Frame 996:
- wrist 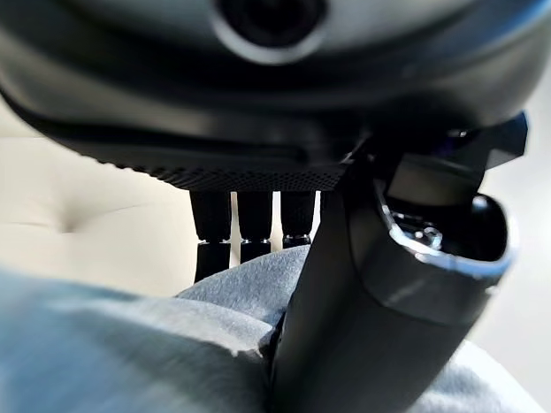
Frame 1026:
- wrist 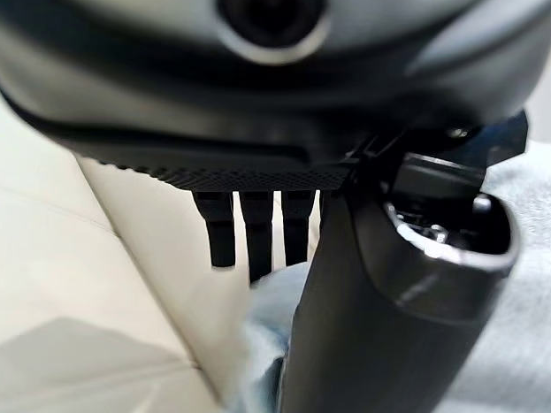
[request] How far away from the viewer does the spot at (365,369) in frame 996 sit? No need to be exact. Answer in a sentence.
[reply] The camera's distance to the spot at (365,369) in frame 996 comes out to 67 mm.
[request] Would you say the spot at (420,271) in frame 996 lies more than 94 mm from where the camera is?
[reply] Nope
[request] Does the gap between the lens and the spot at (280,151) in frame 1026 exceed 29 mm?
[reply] Yep
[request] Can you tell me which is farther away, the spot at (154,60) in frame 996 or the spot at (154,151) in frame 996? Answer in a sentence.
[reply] Of the spot at (154,60) in frame 996 and the spot at (154,151) in frame 996, the one with the larger depth is the spot at (154,151) in frame 996.
